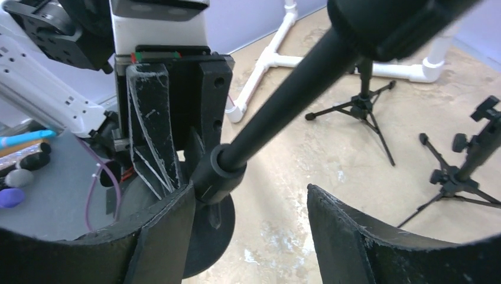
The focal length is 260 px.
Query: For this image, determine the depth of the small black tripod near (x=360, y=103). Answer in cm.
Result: 44.8
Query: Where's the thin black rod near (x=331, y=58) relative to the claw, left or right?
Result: right
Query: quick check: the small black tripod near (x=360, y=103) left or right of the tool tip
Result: right
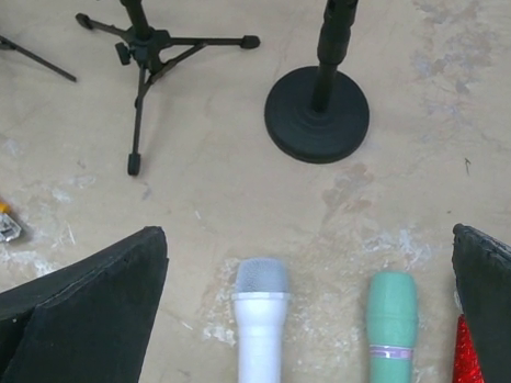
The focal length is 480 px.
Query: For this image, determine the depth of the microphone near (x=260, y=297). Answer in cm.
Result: 38.2
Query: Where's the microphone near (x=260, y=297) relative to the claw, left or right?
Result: left
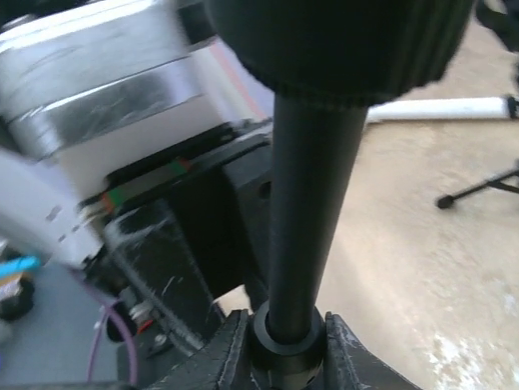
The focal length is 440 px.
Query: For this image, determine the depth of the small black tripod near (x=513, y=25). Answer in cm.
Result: 31.8
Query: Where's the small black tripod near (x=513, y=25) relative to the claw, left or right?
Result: right
